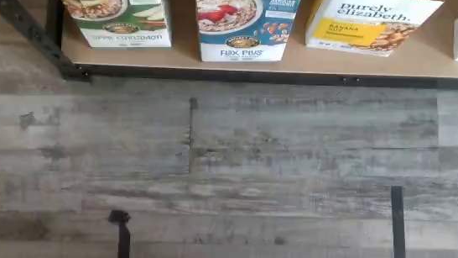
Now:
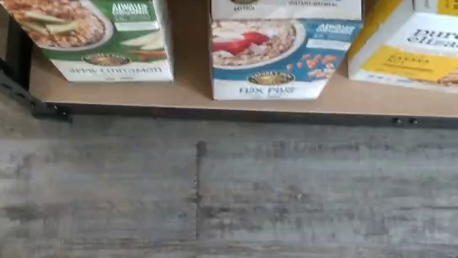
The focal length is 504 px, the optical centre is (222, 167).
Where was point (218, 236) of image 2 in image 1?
[206, 170]
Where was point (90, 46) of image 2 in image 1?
[110, 17]
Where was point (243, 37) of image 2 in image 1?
[219, 8]
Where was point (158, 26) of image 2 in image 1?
[160, 1]
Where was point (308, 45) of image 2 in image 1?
[266, 15]
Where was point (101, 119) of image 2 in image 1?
[114, 80]
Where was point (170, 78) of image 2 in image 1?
[169, 45]
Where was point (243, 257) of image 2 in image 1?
[226, 187]
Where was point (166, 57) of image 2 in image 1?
[165, 27]
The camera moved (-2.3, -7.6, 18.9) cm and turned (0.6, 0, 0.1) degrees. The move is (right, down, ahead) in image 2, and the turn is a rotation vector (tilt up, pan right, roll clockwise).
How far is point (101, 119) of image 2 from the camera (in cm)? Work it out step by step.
In image 1: (114, 80)
Lens distortion: small
With the camera's turn undone = (114, 80) rotated by (-0.6, 0, -0.1) degrees = (114, 86)
Parallax in y = 86 − 119 = -33 px
Pixels from centre = 86 − 167 = -81 px
Depth = (focal length × move down − pixels from centre × move ahead) / parallax = (504 × (-7.6) − (-81) × 18.9) / (-33) = (-3830.4 − (-1530.9)) / (-33) = -2299.5 / (-33) = 69.7 cm
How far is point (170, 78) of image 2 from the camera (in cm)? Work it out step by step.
In image 1: (169, 45)
Lens distortion: small
With the camera's turn undone = (169, 45) rotated by (-0.6, 0, -0.1) degrees = (169, 51)
Parallax in y = 51 − 78 = -27 px
Pixels from centre = 51 − 167 = -116 px
Depth = (focal length × move down − pixels from centre × move ahead) / parallax = (504 × (-7.6) − (-116) × 18.9) / (-27) = (-3830.4 − (-2192.4)) / (-27) = -1638 / (-27) = 60.7 cm
